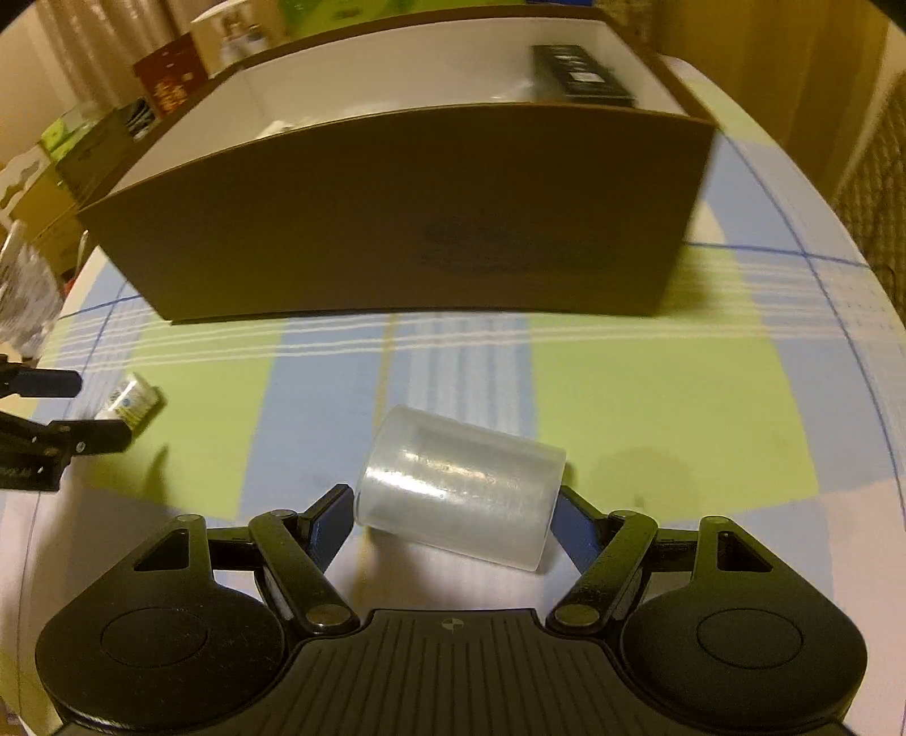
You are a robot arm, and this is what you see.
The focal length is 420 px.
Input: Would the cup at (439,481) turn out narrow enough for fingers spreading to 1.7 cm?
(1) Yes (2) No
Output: 2
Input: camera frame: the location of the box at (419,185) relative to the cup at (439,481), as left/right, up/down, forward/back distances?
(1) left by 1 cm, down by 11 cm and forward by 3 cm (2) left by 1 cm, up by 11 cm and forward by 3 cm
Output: 2
